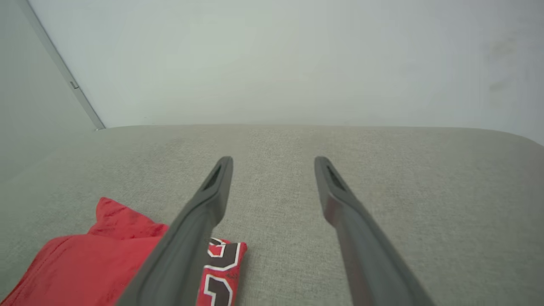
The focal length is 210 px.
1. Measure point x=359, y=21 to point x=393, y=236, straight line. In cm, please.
Approx. 47.9 centimetres
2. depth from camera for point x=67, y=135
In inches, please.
Approx. 32.1 inches
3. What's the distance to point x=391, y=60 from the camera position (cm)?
Approx. 50.4 centimetres
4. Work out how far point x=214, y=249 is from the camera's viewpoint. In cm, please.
Approx. 20.5 centimetres
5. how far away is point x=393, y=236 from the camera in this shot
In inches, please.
Approx. 8.4 inches
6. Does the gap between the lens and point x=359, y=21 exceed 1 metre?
No
